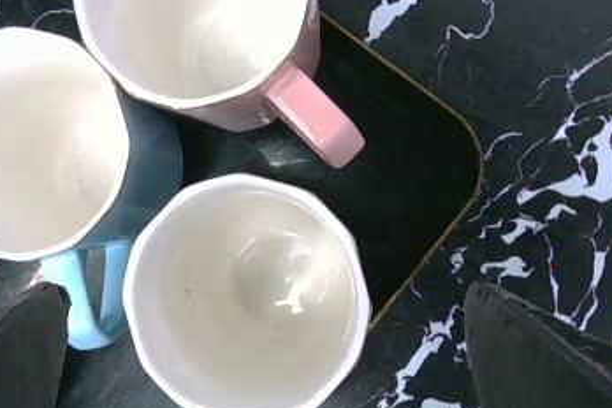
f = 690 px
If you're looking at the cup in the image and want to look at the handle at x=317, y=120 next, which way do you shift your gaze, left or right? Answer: right
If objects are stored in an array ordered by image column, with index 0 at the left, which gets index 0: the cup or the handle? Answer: the cup
